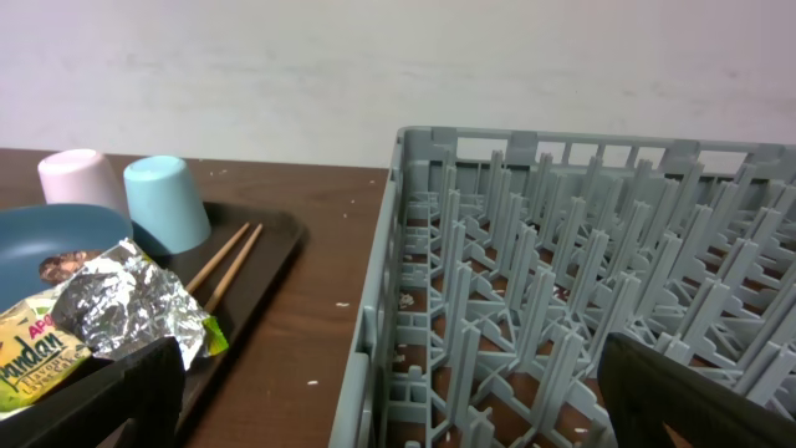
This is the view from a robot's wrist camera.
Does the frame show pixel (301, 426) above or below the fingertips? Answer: Below.
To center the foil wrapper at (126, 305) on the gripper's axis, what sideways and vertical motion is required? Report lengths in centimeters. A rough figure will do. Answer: 18 cm to the left; 9 cm down.
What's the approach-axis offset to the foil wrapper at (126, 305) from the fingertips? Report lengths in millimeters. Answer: ~141 mm.
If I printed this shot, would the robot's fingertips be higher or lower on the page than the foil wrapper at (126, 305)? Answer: Lower.
